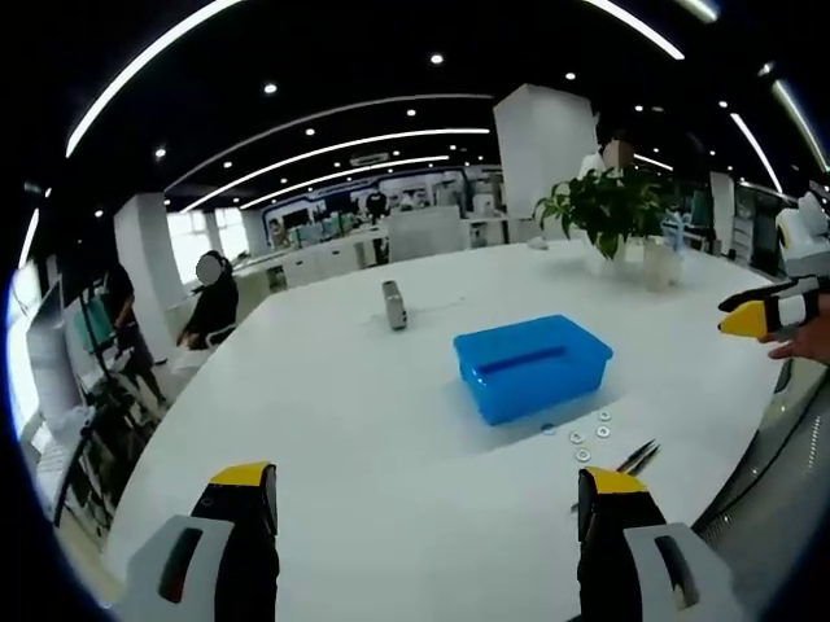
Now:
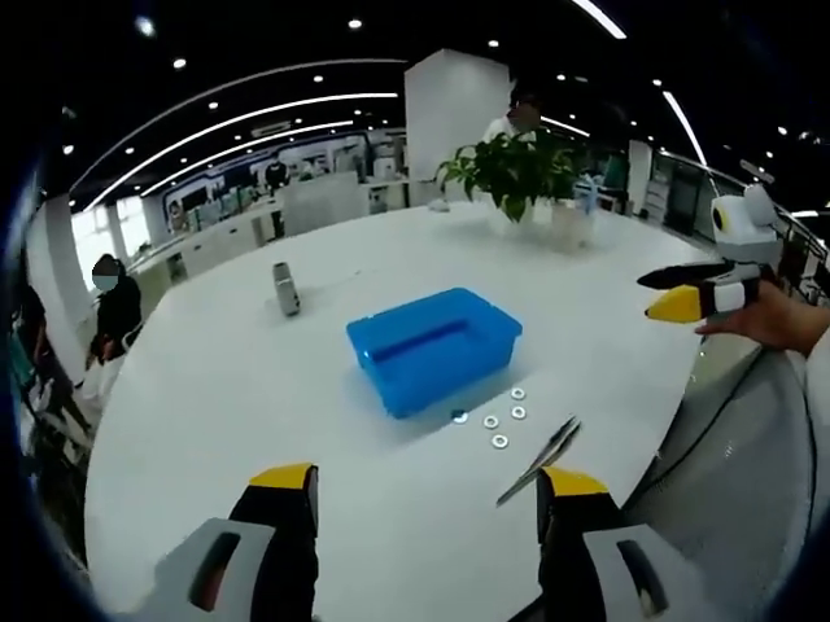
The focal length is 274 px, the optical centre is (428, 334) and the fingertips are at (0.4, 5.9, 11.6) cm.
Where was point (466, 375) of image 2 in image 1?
[559, 392]
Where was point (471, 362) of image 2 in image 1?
[564, 382]
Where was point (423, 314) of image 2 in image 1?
[525, 337]
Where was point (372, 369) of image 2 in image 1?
[474, 382]
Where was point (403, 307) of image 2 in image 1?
[508, 328]
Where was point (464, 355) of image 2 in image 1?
[559, 376]
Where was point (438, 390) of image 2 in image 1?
[533, 405]
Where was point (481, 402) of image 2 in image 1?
[570, 419]
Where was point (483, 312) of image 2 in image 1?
[578, 339]
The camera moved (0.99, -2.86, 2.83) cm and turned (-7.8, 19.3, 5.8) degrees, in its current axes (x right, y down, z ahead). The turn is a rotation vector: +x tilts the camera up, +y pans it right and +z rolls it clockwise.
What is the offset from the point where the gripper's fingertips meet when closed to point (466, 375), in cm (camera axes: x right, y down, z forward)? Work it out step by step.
Same point in image 1: (559, 392)
Lens distortion: too large to triangulate
Estimated depth ≈ 28.4 cm
Right of the camera = (x − centre x) × depth / focal length = (466 − 428) × 28.4 / 274 = 3.9 cm
Down from the camera = (y − centre y) × depth / focal length = (375 − 334) × 28.4 / 274 = 4.2 cm
Offset = (right, down, depth) − fingertips = (3.9, 4.2, 28.4) − (0.4, 5.9, 11.6) = (3.5, -1.7, 16.8) cm
Between the fingers? no
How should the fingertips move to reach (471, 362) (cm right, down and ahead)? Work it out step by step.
Same point in image 1: (564, 382)
Lens distortion: too large to triangulate
Estimated depth ≈ 27.6 cm
Right of the camera = (x − centre x) × depth / focal length = (471 − 428) × 27.6 / 274 = 4.3 cm
Down from the camera = (y − centre y) × depth / focal length = (362 − 334) × 27.6 / 274 = 2.8 cm
Offset = (right, down, depth) − fingertips = (4.3, 2.8, 27.6) − (0.4, 5.9, 11.6) = (3.9, -3.1, 16.0) cm
Between the fingers? no
